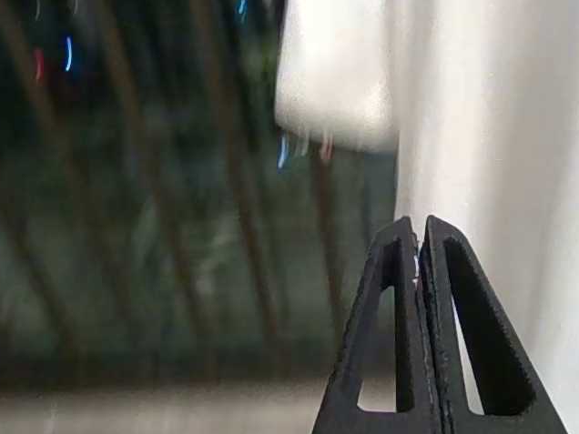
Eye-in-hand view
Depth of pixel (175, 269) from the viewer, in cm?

112.6 cm

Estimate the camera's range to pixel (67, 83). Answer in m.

0.930 m

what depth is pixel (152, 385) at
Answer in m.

1.309 m

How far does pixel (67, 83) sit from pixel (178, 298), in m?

0.441 m

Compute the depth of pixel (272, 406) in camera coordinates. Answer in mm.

1222 mm

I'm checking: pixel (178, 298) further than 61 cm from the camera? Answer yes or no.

Yes

